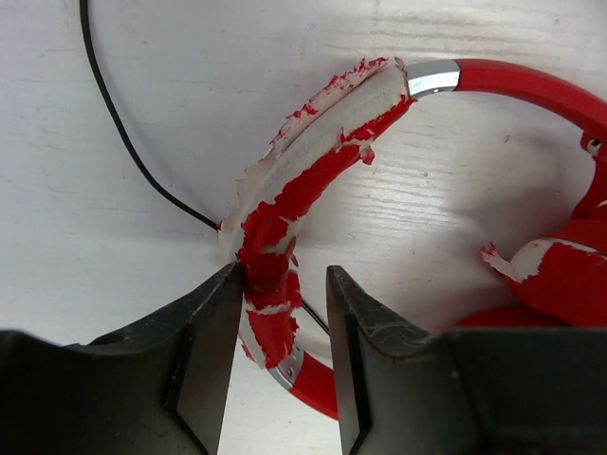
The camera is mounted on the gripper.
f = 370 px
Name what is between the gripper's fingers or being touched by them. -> the peeling padded band
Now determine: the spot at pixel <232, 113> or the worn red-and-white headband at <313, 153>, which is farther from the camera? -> Probably the spot at pixel <232, 113>.
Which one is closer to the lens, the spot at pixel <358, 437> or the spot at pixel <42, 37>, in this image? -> I'd say the spot at pixel <358, 437>.
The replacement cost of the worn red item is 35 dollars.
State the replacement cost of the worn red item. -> 35 dollars
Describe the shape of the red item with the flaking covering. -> It is a curved band that forms an open loop.
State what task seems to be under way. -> handling worn headphones
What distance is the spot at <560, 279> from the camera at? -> I'd say 13.9 centimeters.
